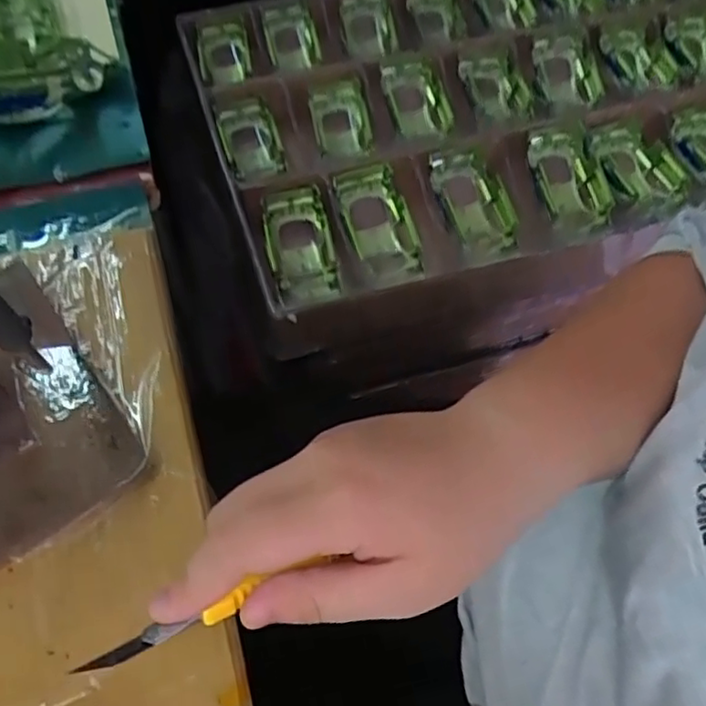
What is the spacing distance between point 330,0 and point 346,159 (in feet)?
0.73

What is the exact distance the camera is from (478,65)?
704mm

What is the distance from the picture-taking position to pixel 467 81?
0.69m

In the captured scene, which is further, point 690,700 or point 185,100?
point 185,100

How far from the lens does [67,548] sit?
25.1cm

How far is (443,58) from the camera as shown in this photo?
0.69 metres

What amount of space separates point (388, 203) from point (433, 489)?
401mm

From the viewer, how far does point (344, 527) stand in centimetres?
21.0

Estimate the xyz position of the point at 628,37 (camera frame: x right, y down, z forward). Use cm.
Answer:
(29.9, -33.8, 75.0)

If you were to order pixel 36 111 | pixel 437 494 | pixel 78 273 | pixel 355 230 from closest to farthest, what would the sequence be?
pixel 437 494
pixel 78 273
pixel 36 111
pixel 355 230

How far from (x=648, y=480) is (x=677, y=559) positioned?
0.04 meters

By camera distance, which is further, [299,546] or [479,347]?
[479,347]

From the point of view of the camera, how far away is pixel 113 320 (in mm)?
328

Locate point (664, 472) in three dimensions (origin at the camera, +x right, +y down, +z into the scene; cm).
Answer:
(13.3, 5.2, 27.3)

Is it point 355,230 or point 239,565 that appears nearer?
point 239,565

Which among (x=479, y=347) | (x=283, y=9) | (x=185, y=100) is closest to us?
(x=479, y=347)

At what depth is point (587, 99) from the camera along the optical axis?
0.71 meters

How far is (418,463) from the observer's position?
0.752 ft

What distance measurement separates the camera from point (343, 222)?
1.847 ft

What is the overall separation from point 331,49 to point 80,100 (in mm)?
404

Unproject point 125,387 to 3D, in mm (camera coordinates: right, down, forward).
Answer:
(-111, 17, 305)

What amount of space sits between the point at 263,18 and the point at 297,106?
0.438 ft

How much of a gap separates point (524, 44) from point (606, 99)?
4.08 inches
